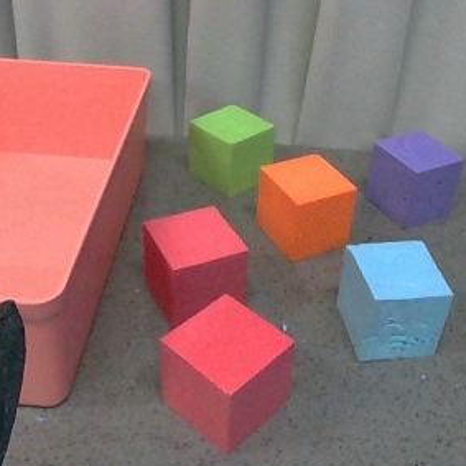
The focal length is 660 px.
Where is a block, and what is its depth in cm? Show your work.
Pixel: (224, 358)
Opposite edges: (182, 324), (272, 414)
Size in the image = √((272 - 182)² + (414 - 324)²) = 127 px
Physical size ≈ 8.1 cm
Depth = focal length · physical size / size in the image = 660 · 8.1 / 127 = 42.1 cm
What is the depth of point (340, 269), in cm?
55.4
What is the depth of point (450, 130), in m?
0.71
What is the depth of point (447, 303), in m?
0.45
